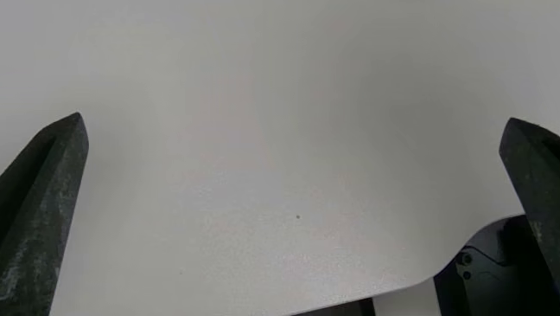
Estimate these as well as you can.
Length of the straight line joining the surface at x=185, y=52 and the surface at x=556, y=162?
20.3 cm

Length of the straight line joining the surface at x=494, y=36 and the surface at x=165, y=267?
22.1 cm

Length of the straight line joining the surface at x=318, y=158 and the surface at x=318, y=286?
6.4 cm

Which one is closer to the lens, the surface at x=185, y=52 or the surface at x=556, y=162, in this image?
the surface at x=556, y=162

